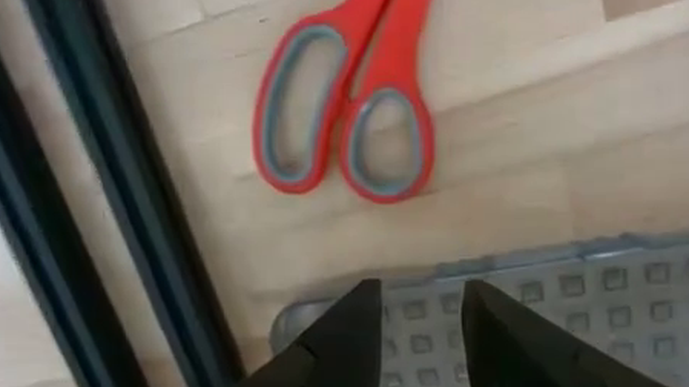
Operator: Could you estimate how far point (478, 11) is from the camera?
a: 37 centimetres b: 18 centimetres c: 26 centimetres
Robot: b: 18 centimetres
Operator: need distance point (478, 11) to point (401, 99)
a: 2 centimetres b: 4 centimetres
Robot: b: 4 centimetres
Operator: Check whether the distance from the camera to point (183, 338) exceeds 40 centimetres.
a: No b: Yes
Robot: a: No
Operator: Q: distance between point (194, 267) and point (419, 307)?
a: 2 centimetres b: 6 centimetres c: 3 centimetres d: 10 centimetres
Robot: d: 10 centimetres
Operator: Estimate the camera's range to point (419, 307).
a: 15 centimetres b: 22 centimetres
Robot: b: 22 centimetres
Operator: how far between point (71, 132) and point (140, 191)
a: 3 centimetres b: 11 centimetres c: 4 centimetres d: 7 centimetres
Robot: c: 4 centimetres
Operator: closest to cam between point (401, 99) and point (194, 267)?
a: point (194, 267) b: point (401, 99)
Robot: b: point (401, 99)
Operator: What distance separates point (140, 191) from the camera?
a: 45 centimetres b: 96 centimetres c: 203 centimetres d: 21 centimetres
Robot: d: 21 centimetres
